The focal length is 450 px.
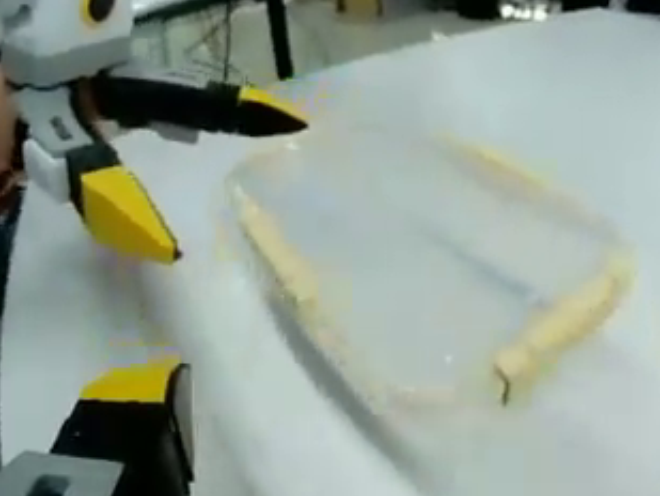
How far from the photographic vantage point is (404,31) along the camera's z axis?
378.2cm

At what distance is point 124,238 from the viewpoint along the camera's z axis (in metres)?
0.165

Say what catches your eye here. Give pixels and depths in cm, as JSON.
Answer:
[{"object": "container", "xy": [421, 259], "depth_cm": 26.4}]

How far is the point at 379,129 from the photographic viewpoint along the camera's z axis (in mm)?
424

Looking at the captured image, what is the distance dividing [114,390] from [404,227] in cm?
22.5

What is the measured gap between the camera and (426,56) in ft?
2.019

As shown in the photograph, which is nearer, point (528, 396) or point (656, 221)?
point (528, 396)

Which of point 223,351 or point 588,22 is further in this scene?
point 588,22

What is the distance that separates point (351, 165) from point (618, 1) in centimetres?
259.7

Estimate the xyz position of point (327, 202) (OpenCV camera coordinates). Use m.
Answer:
(-0.002, -0.033, 0.331)

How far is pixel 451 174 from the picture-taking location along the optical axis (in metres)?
0.335

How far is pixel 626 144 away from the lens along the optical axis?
32.5cm

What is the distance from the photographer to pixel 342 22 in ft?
14.337

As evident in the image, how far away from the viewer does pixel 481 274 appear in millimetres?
244

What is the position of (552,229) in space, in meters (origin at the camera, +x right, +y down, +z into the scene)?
(0.139, -0.008, 0.261)

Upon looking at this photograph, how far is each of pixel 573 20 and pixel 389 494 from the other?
0.960 metres

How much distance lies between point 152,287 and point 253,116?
128 mm

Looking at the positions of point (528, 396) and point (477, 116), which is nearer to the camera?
point (528, 396)
